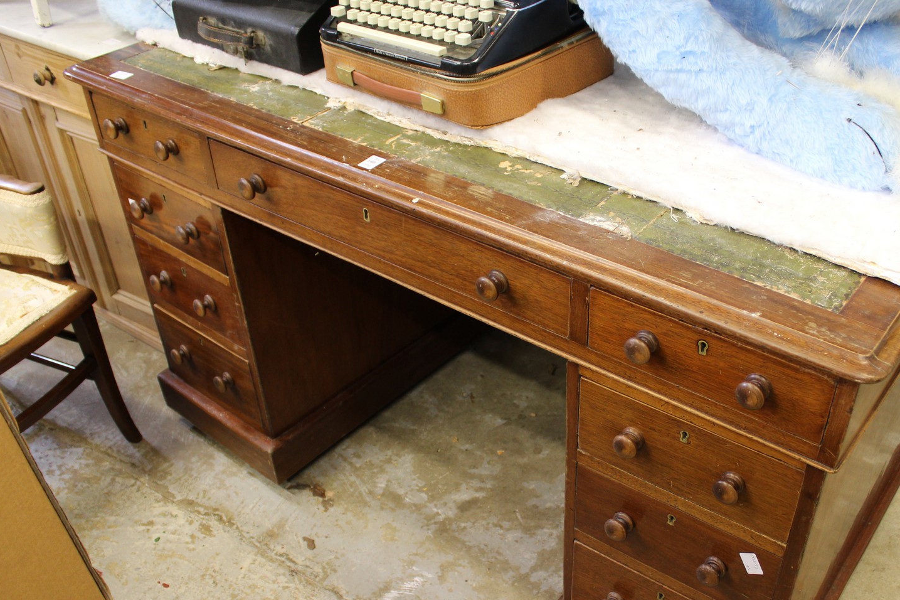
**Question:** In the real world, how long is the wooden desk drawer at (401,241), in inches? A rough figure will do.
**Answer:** 22 inches.

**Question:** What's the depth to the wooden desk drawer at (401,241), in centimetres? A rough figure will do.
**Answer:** 177 centimetres.

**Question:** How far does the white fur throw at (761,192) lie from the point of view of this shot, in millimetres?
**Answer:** 1670 millimetres.

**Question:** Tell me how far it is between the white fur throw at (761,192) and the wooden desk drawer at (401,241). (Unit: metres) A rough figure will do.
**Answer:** 0.52 metres.

